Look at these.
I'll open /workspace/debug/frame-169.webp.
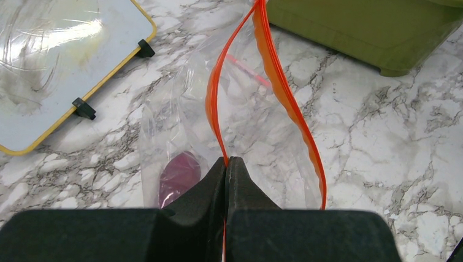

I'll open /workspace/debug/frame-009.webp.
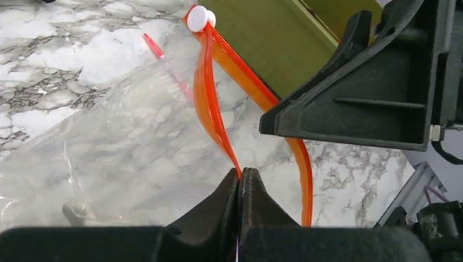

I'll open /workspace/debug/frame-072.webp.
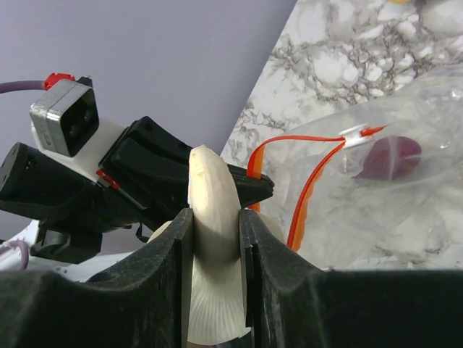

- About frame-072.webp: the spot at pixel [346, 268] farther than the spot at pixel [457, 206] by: 84 millimeters
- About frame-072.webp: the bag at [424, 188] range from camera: 343 millimeters
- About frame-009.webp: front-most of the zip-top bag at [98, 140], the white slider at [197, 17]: The white slider
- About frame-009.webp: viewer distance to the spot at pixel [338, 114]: 160 millimeters
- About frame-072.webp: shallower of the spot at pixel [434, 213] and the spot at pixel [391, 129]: The spot at pixel [434, 213]
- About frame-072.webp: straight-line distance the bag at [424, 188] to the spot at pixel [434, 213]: 29 millimeters
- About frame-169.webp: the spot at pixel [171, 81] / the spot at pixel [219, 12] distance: 216 millimeters
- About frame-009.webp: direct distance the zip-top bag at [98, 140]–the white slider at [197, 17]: 235 millimeters
